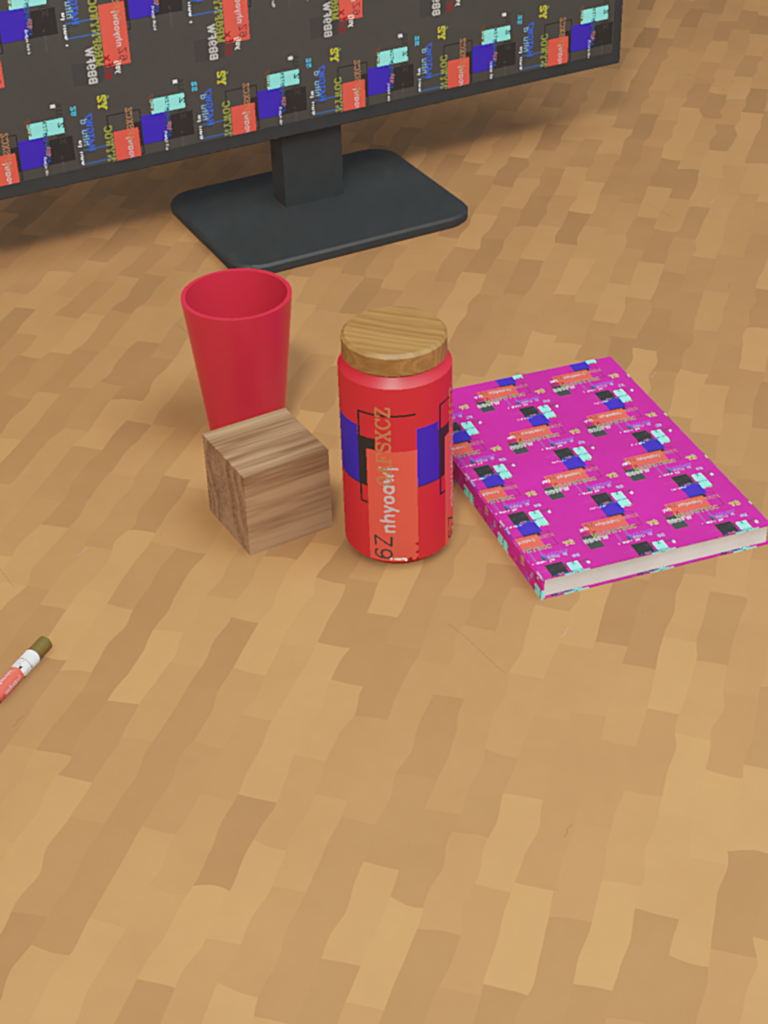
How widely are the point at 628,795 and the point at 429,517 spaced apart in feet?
0.74

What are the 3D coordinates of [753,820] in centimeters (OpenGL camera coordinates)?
(18.5, -15.5, -84.4)

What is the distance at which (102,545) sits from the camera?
1.05 metres

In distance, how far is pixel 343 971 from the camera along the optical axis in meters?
0.77

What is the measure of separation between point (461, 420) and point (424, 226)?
318mm

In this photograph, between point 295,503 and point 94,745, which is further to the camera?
point 295,503

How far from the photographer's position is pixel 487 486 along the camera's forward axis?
1.07m

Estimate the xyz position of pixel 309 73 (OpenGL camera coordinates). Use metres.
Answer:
(-0.061, 0.356, -1.368)

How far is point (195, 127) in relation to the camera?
134.5 cm

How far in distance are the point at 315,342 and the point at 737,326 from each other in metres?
0.32

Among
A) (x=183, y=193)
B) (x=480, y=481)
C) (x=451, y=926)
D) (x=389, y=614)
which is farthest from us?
(x=183, y=193)

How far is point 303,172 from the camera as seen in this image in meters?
1.42

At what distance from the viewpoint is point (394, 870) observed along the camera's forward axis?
82.2cm

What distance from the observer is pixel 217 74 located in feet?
4.37

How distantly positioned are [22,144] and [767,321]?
581mm

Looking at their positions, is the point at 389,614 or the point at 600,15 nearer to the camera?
the point at 389,614

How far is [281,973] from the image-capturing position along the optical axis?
2.534ft

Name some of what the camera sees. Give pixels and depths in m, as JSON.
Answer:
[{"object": "jar", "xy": [396, 433], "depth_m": 0.968}, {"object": "book", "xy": [592, 479], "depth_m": 1.072}]
